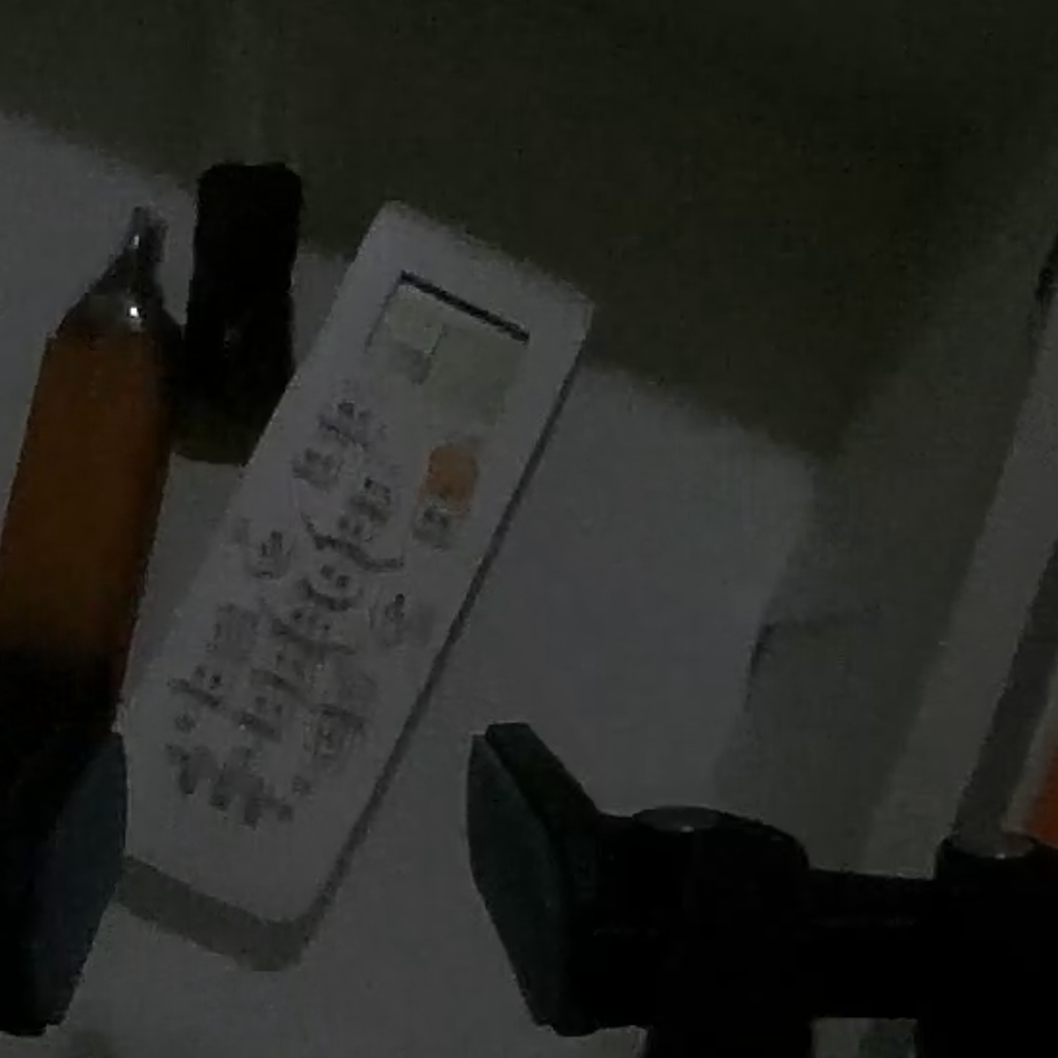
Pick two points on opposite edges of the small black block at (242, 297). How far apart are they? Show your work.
Physical span ≈ 5.9 cm
Endpoints: (227, 456), (255, 163)
Span in the image = √((255 - 227)² + (456 - 163)²) = 294 px
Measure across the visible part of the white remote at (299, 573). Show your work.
Physical span ≈ 5.0 cm
Endpoints: (217, 533), (449, 647)
Span in the image = √((449 - 217)² + (647 - 533)²) = 258 px
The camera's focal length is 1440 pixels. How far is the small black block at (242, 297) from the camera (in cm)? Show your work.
Depth = focal length × physical span / span in the image = 1440 × 5.9 / 294 = 28.9 cm
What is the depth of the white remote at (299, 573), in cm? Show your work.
Depth = focal length × physical span / span in the image = 1440 × 5.0 / 258 = 27.9 cm
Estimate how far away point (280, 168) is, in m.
0.284
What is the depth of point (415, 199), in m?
0.292
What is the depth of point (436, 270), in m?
0.285
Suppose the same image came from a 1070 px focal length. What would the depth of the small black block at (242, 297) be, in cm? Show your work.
Depth = focal length × physical span / span in the image = 1070 × 5.9 / 294 = 21.5 cm
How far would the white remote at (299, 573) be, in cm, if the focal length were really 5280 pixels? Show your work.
Depth = focal length × physical span / span in the image = 5280 × 5.0 / 258 = 102.3 cm
